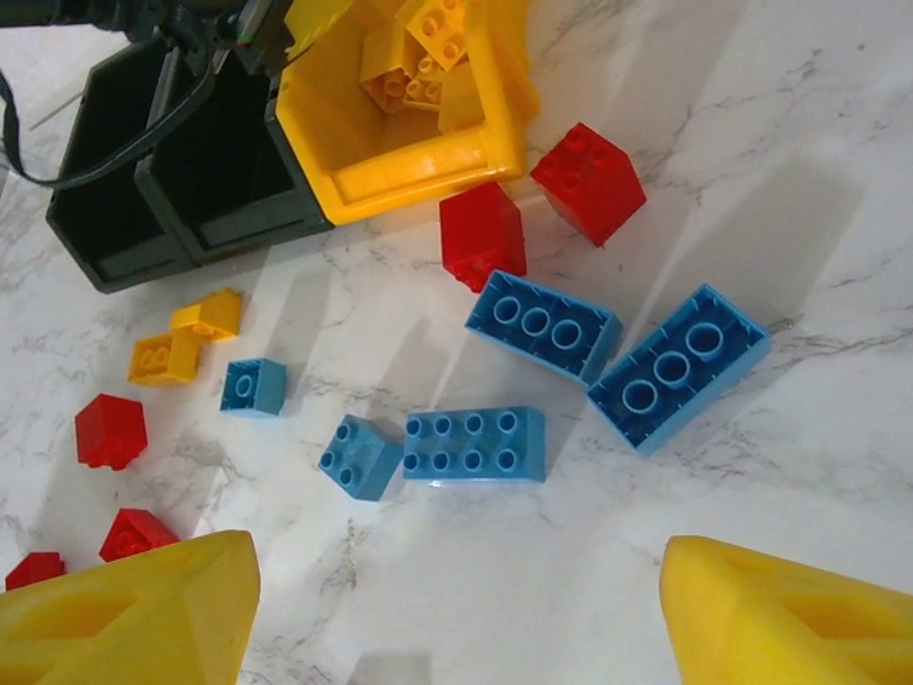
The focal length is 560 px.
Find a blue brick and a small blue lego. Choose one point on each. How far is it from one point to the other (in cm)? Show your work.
Blue brick: pixel (708, 343), depth ≈ 21.5 cm
Small blue lego: pixel (254, 381), depth ≈ 33.2 cm
Gap across the image ≈ 21.7 cm
Depth gap = 33.2 - 21.5 = 11.7 cm
Straight-line distance = √(gap across the image² + depth gap²) = √(21.7² + 11.7²) = 24.7 cm
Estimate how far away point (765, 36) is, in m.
0.257
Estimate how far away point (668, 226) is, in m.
0.253
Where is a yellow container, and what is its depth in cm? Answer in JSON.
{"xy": [357, 164], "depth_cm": 30.3}
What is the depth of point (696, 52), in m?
0.272
